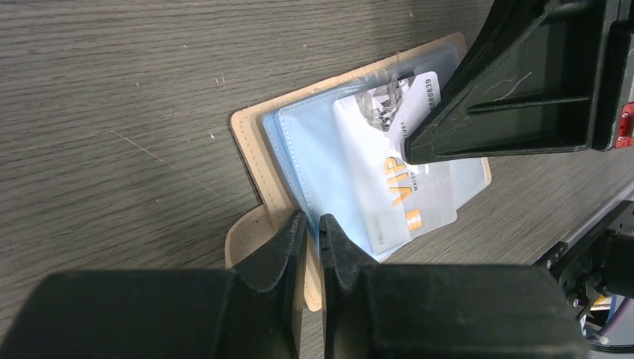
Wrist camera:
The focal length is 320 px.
Taking horizontal pixel position as a number rising toward the right, does the white card located at (389,191) score lower than the wallet located at (250,137)?
No.
If this photo were flipped upside down, would the wallet located at (250,137) appear above the white card located at (389,191)?
No.
If the image gets a direction arrow showing which way the gripper must move to reach the white card located at (389,191), does it point right or left?
Right.
